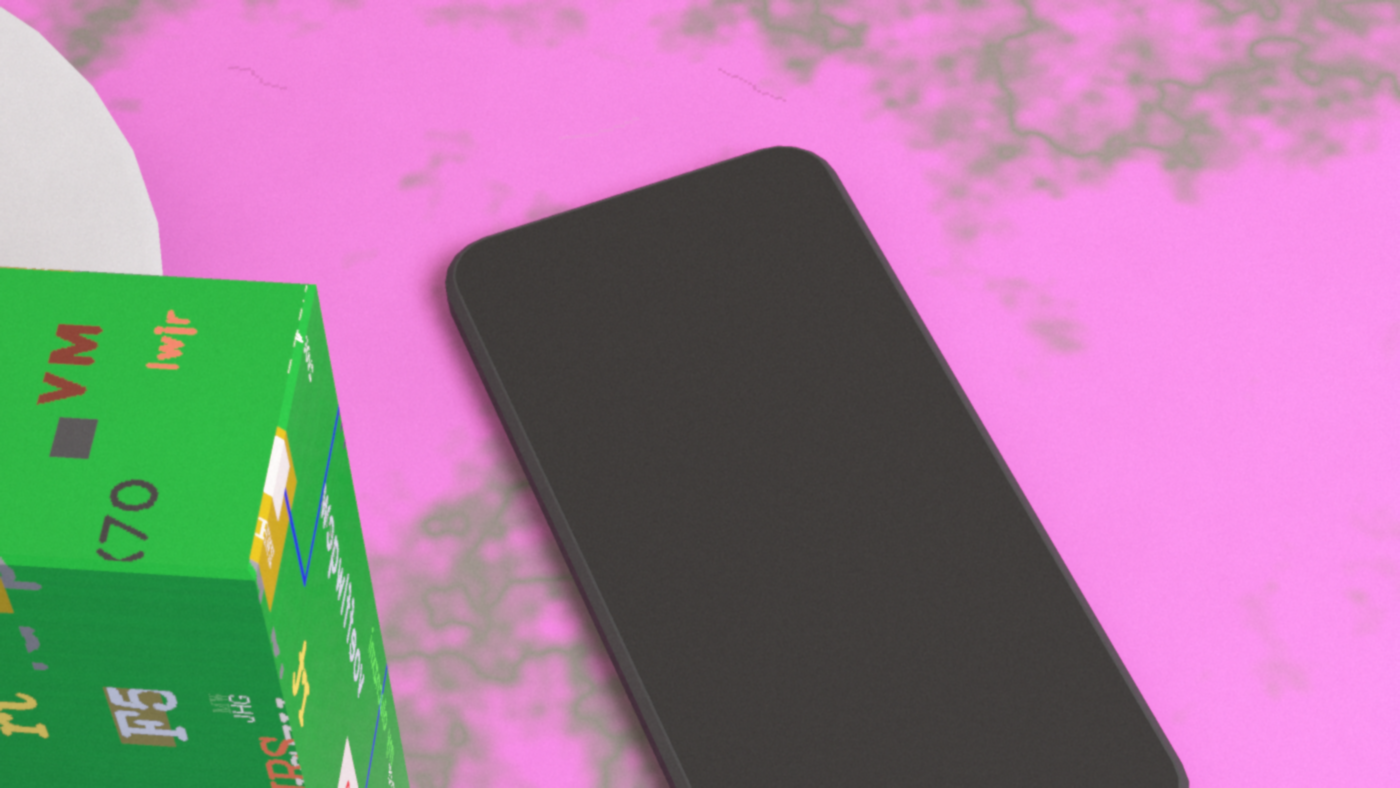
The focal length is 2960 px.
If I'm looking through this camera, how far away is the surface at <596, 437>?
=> I'd say 51.1 centimetres.
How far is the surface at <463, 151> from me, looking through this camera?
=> Depth: 56.2 centimetres.
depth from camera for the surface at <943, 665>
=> It's 48.2 centimetres away.
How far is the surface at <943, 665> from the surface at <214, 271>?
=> They're about 15.8 centimetres apart.
